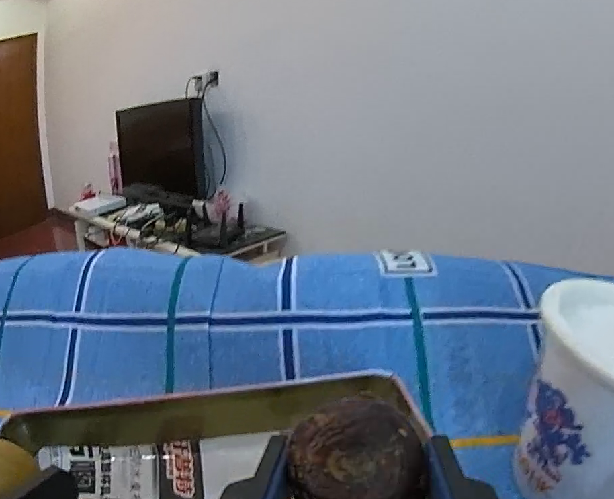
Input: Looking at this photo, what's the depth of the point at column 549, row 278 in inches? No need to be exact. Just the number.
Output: 10
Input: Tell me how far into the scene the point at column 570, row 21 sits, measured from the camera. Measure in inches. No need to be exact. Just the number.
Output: 30
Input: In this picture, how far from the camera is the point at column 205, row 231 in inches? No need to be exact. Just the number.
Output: 59
